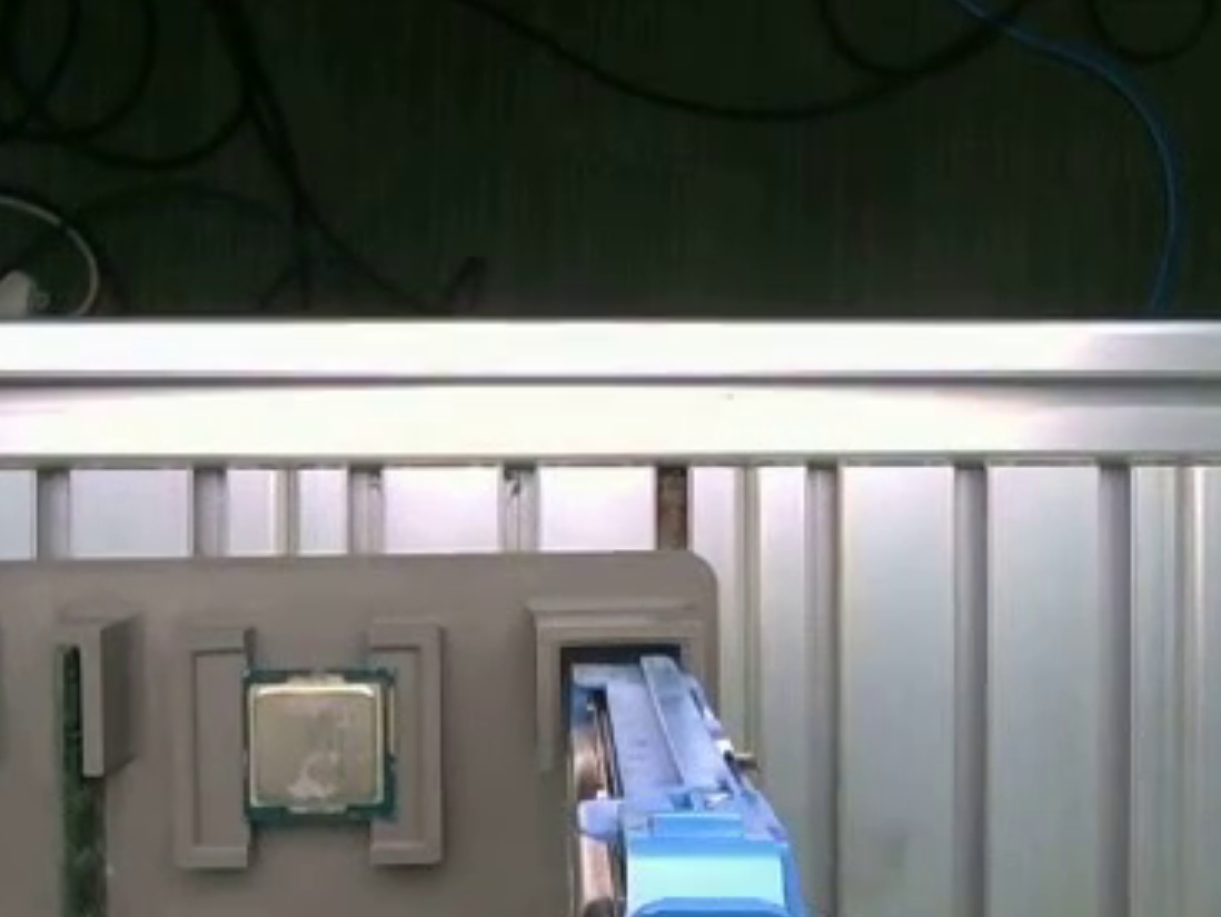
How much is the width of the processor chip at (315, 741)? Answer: ~35 millimetres
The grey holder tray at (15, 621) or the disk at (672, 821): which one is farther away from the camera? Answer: The grey holder tray
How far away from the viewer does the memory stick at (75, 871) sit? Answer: ~307 millimetres
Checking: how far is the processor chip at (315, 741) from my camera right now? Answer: ~318 millimetres
